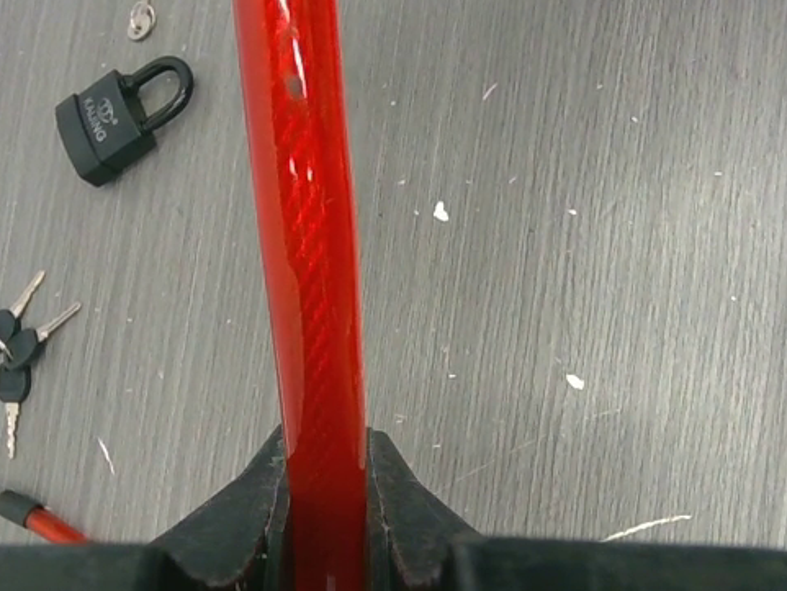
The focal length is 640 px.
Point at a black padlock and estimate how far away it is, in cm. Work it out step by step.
Location: (103, 125)
Edge pixels: (67, 153), (191, 76)
Span in the image = √((191 - 67)² + (153 - 76)²) = 146 px
True span ≈ 8.9 cm
Distance = focal length · true span / span in the image = 640 · 8.9 / 146 = 39.0 cm
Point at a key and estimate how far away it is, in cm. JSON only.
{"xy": [2, 326], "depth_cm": 42.4}
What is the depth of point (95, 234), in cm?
40.9
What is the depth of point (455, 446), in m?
0.309
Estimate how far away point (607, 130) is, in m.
0.297
